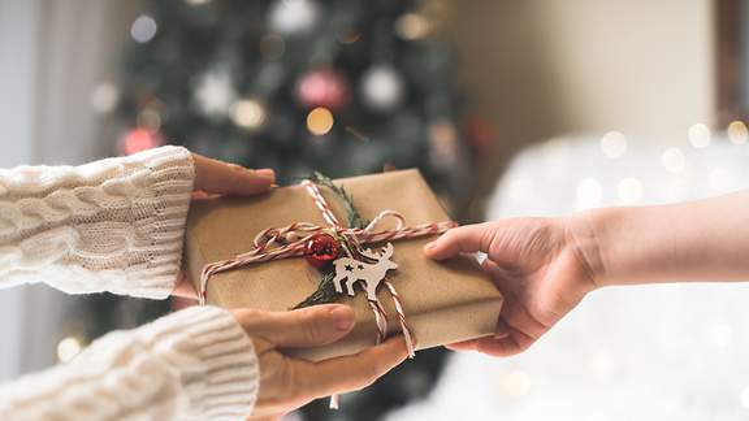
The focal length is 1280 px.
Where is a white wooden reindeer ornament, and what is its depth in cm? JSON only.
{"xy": [364, 270], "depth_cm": 84.7}
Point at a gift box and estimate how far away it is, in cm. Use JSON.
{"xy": [294, 280], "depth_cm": 84.3}
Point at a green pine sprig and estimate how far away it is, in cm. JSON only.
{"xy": [329, 273], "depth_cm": 84.4}
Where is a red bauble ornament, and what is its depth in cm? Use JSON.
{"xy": [323, 90], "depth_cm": 147.3}
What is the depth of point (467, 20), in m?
1.965
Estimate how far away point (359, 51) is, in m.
1.528
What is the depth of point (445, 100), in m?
1.539
